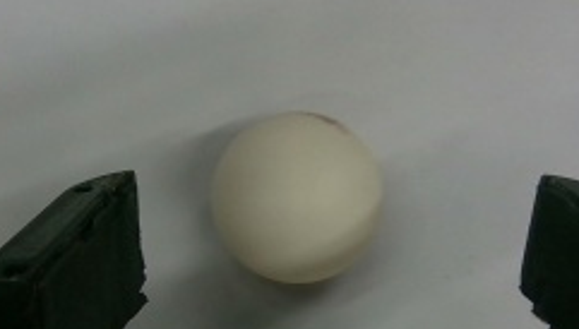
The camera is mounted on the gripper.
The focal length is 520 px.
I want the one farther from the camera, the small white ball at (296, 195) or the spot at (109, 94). spot at (109, 94)
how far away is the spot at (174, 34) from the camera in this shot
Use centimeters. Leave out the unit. 15.1
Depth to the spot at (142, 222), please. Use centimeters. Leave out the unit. 13.6
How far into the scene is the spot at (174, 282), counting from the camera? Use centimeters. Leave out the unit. 13.2
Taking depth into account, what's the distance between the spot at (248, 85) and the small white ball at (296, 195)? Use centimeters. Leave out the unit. 5.5
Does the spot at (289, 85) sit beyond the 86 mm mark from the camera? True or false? true
